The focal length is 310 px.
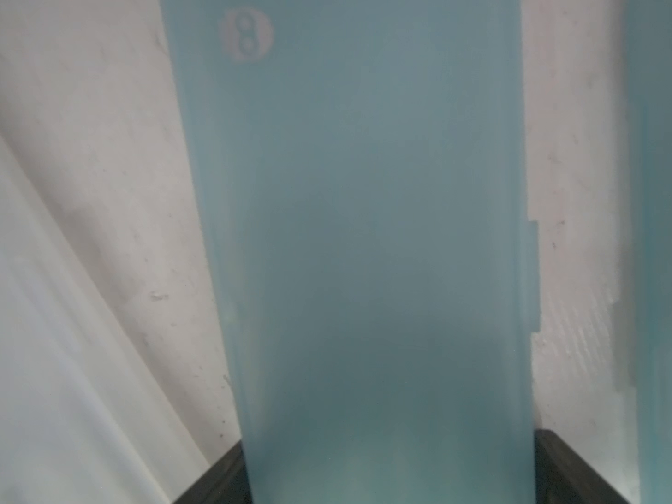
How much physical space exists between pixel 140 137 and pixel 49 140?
2.3 centimetres

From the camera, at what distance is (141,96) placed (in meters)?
0.085

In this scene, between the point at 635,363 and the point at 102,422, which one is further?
the point at 102,422

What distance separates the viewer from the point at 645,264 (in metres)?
0.074

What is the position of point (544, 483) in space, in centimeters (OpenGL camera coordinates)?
(5.3, -5.5, -7.2)

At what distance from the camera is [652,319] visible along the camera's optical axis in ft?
0.249

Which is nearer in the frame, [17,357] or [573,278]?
[573,278]

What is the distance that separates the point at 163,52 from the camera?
83 mm

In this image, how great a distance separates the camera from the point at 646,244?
0.073 m

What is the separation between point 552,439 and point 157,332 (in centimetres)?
11.2

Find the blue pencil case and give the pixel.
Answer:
[361,217]

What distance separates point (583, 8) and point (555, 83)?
0.052ft

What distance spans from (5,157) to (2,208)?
0.49 inches

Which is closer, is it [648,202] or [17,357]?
[648,202]

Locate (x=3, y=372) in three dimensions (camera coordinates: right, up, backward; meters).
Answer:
(-0.095, -0.033, -0.099)

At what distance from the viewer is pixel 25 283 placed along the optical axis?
0.309 ft

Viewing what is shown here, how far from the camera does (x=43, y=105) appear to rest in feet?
0.287

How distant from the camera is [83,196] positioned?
8.9cm
